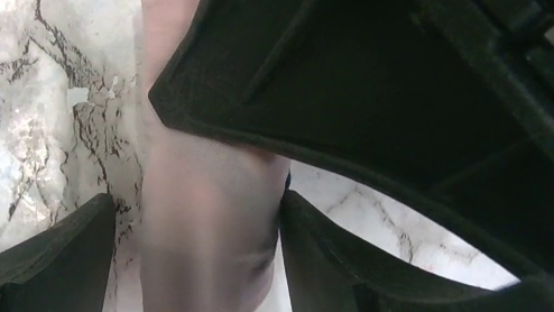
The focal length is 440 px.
The pale pink underwear — depth (millimeters)?
~118 millimetres

